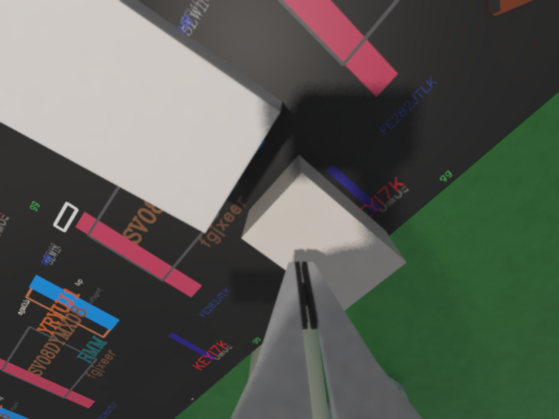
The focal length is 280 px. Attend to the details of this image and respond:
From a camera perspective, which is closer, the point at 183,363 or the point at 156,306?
the point at 156,306

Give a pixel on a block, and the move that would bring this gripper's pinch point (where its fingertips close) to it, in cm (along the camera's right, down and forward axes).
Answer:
[131, 101], offset (-5.6, -5.8, -3.0)

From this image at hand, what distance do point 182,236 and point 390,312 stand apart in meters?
1.065

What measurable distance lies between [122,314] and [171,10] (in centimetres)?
19.0

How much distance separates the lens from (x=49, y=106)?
89 millimetres

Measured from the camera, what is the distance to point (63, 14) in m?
0.079

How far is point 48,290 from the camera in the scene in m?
0.190

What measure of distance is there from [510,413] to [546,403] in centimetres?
15.3

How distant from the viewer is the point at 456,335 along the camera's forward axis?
1.091 meters

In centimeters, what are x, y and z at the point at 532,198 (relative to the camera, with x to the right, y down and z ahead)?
(77.0, -3.4, 84.9)

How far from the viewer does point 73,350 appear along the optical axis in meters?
0.215

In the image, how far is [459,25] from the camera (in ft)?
0.404

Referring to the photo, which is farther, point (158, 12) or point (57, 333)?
point (57, 333)

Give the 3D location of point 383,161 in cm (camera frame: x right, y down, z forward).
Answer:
(5.5, -2.6, 14.9)

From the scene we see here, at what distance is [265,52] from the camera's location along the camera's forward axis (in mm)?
129

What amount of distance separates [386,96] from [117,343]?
245mm

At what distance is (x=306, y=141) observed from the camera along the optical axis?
0.145 meters

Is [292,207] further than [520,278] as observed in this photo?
No
